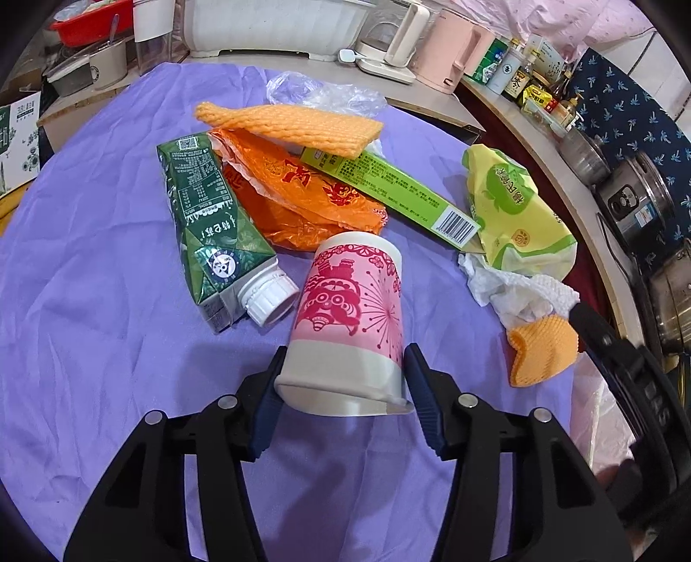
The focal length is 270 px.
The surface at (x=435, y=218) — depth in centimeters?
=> roughly 19.0 centimetres
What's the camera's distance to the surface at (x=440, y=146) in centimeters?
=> roughly 31.3 centimetres
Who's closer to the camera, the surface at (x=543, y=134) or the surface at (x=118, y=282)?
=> the surface at (x=118, y=282)
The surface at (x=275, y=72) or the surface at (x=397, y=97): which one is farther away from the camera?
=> the surface at (x=397, y=97)
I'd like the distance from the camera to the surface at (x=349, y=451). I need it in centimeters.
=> roughly 12.9 centimetres
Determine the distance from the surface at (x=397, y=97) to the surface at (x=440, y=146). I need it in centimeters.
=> roughly 20.8 centimetres
